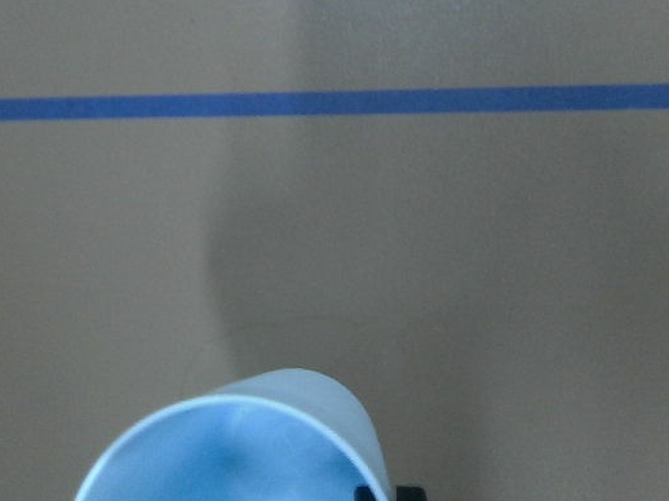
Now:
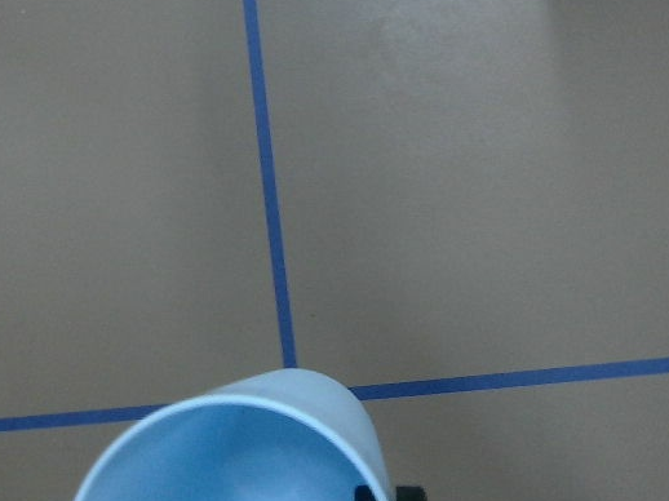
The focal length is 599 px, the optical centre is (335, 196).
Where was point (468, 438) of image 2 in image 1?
[92, 185]
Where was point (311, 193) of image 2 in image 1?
out of view
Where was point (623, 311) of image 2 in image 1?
[340, 13]
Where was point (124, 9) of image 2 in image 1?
out of view
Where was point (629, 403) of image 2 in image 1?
[329, 149]
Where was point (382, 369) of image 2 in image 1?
out of view
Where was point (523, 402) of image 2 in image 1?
[178, 137]
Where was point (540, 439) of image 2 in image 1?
[194, 194]
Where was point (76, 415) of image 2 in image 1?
out of view
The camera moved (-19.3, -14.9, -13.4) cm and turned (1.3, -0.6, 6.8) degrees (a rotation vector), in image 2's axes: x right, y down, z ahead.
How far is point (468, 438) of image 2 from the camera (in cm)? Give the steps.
Same point in image 1: (92, 185)
Lens distortion: small
With the camera's turn undone = (92, 185) rotated by (-1.3, 0.6, -6.8) degrees = (100, 227)
Disparity in x = 100 − 468 = -368 px
Pixels from centre = 100 − 335 = -235 px
Depth = (focal length × move right − pixels from centre × move ahead) ÷ disparity = (599 × (-19.3) − (-235) × (-13.4)) ÷ (-368) = (-11560.7 − 3149) ÷ (-368) = -14709.7 ÷ (-368) = 40.0 cm
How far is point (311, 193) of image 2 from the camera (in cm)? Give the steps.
Same point in image 1: out of view, so can't triangulate
Estimated depth ≈ 42.7 cm
